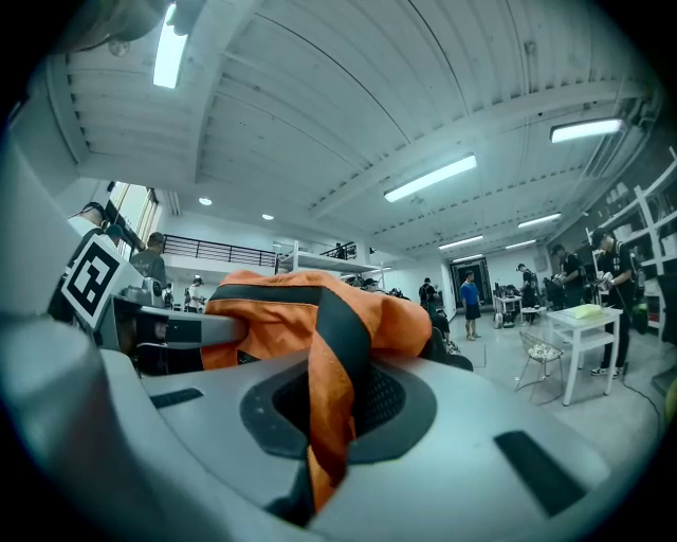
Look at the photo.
what depth is the spot at pixel (461, 212) at
Measure in m.
=> 3.0
How far away from the viewer does the spot at pixel (239, 190) sit, in m?
=> 2.2
Estimate the distance from the camera to the spot at pixel (348, 176). Measure in m.
=> 2.1
How far would I have to move to get from the spot at pixel (358, 277) to the spot at pixel (239, 190) in a straight line, in m?
=> 2.6
Work out how far the spot at pixel (315, 223) is from the camera's viewpoint. Measure in m.
=> 3.1
Is the distance from the camera to the spot at pixel (380, 222) greater than the distance to the spot at pixel (266, 159)? True or false?
=> true
depth of the spot at pixel (358, 277)
Measure in m.
=> 3.2
